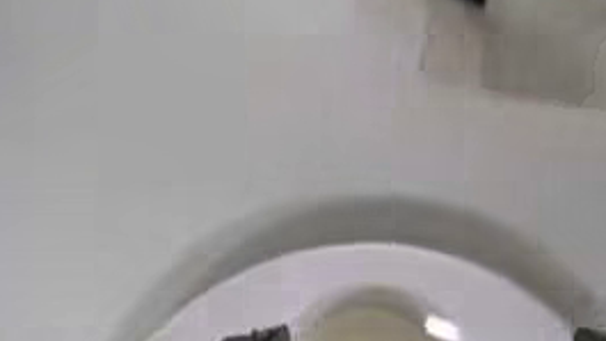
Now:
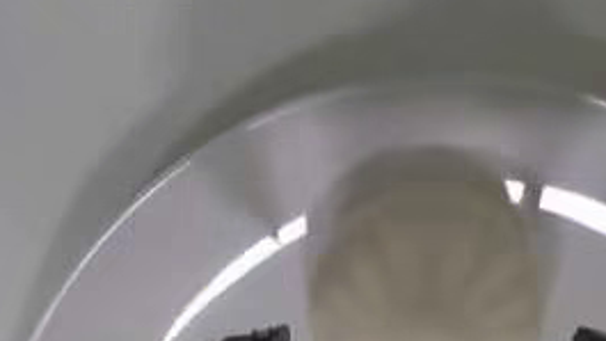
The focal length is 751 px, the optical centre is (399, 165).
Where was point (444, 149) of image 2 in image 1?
[388, 283]
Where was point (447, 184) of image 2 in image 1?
[387, 304]
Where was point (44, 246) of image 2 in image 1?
[124, 317]
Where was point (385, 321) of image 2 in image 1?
out of view
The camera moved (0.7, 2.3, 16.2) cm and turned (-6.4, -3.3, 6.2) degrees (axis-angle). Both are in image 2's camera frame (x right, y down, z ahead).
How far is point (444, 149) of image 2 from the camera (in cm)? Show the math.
Match in image 1: (388, 283)
Lens distortion: small
Corrected for the turn = (388, 283) rotated by (6.4, 3.3, -6.2) degrees = (439, 197)
Parallax in y = 197 − 149 = 48 px
Pixels from centre = 197 − 165 = 32 px
Depth = (focal length × move down − pixels from centre × move ahead) ÷ parallax = (751 × 2.3 − 32 × 16.2) ÷ 48 = (1727.3 − 518.4) ÷ 48 = 1208.9 ÷ 48 = 25.2 cm
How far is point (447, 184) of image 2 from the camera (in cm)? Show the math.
Match in image 1: (387, 304)
Lens distortion: small
Corrected for the turn = (387, 304) rotated by (6.4, 3.3, -6.2) degrees = (440, 217)
Parallax in y = 217 − 184 = 33 px
Pixels from centre = 217 − 165 = 52 px
Depth = (focal length × move down − pixels from centre × move ahead) ÷ parallax = (751 × 2.3 − 52 × 16.2) ÷ 33 = (1727.3 − 842.4) ÷ 33 = 884.9 ÷ 33 = 26.8 cm
